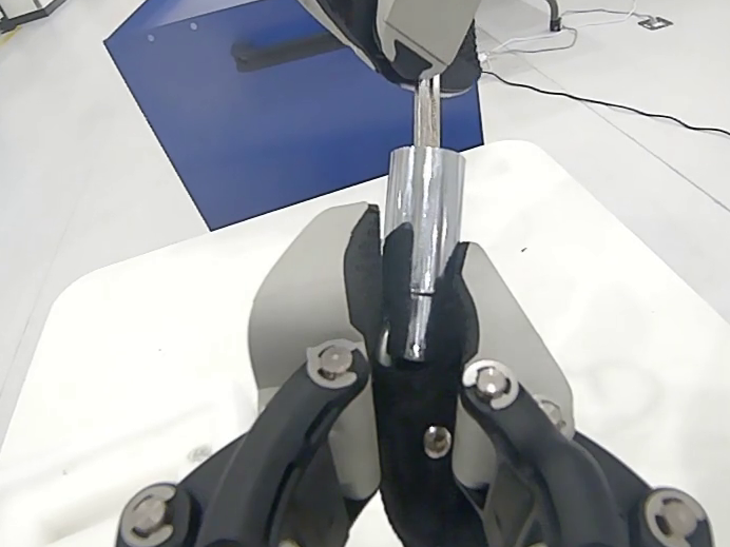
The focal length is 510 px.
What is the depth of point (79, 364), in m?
0.479
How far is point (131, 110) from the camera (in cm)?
267.6
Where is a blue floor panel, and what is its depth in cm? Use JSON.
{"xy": [215, 51], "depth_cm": 56.0}
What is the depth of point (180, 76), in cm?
57.2
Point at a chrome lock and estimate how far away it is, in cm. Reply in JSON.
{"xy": [427, 198], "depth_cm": 12.2}
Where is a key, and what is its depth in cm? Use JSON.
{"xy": [427, 113], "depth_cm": 12.8}
